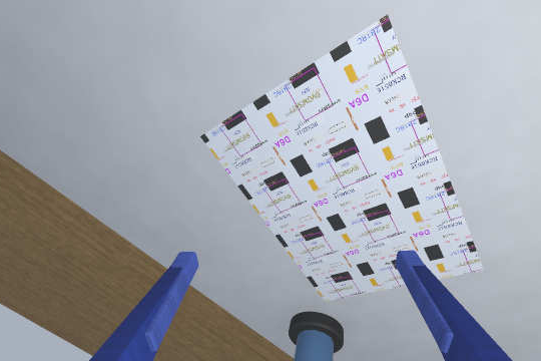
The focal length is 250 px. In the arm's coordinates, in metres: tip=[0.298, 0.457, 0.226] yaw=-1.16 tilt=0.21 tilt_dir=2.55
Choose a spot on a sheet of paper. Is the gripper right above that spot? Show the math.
Sheet of paper: pixel (349, 169)
Spot straight below the gripper: (324, 130)
Error right in the picture ≈ 0.027 m
Error up in the picture ≈ -0.042 m
Picture right, in the arm's axes = (cos(yaw), sin(yaw)) = (cos(-1.16), sin(-1.16)) = (0.399, -0.917)
Picture up, in the arm's axes = (-sin(yaw), cos(yaw)) = (0.917, 0.399)
Move = error right × picture right + error up × picture up = 0.027 × (0.399, -0.917) + (-0.042) × (0.917, 0.399) = (-0.028, -0.042) m
Target = tip + move = (0.298, 0.457) + (-0.028, -0.042) = (0.270, 0.415) m
Distance to move = √((-0.028)² + (-0.042)²) = 0.050 m
Lined up (within 0.02 m)? 0.050 ≥ 0.02, so no
